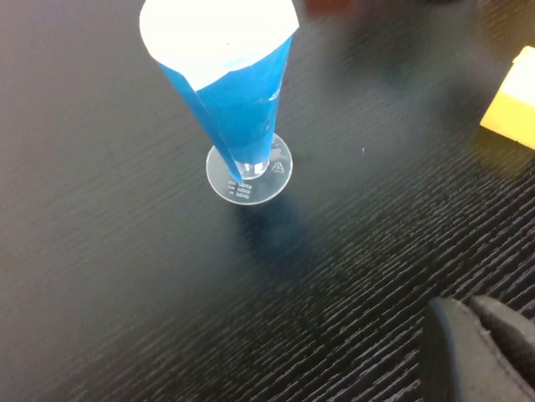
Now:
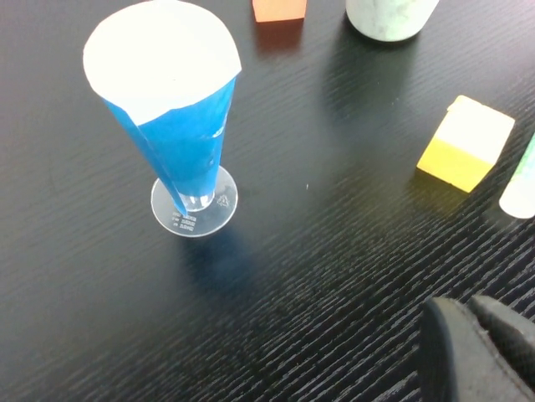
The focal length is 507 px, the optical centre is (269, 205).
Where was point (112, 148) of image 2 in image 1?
[166, 119]
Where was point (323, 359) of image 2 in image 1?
[386, 324]
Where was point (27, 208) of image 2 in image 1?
[88, 181]
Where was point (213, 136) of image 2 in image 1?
[269, 99]
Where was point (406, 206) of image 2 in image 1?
[469, 166]
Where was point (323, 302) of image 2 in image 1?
[383, 267]
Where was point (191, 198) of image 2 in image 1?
[246, 165]
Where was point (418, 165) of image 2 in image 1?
[481, 123]
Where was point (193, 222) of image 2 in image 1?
[249, 190]
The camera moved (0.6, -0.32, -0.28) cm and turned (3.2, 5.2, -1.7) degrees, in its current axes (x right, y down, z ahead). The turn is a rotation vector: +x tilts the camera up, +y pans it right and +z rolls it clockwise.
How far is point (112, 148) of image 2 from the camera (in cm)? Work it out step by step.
Same point in image 1: (166, 119)
Lens distortion: small
Corrected for the turn = (166, 119) rotated by (-3.2, -5.2, 1.7) degrees = (120, 143)
Parallax in x = 120 - 112 = 8 px, too small to triangulate
Depth by eye ≈ 32.8 cm
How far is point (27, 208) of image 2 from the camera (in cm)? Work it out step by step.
Same point in image 1: (88, 181)
Lens distortion: small
Corrected for the turn = (88, 181) rotated by (-3.2, -5.2, 1.7) degrees = (35, 203)
Parallax in x = 35 - 27 = 8 px, too small to triangulate
Depth by eye ≈ 30.6 cm
